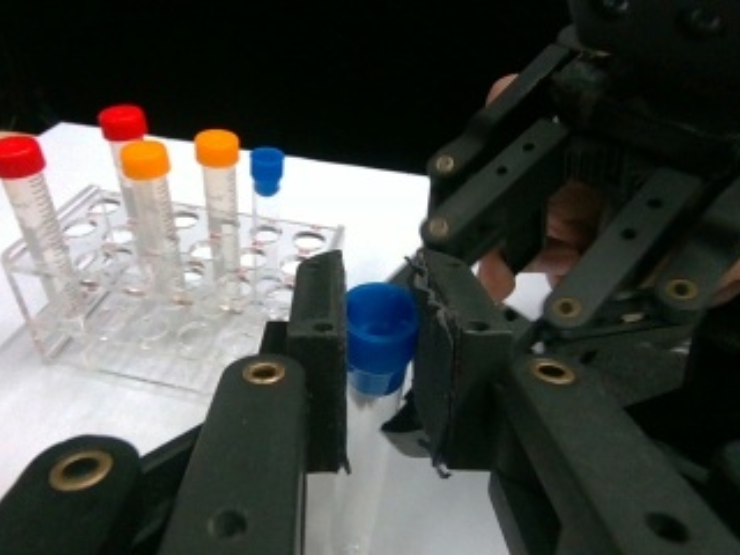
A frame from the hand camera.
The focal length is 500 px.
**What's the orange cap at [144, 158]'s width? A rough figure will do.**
2cm.

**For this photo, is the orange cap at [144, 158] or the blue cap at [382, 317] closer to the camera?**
The blue cap.

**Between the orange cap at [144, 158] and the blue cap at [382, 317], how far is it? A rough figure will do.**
17cm.

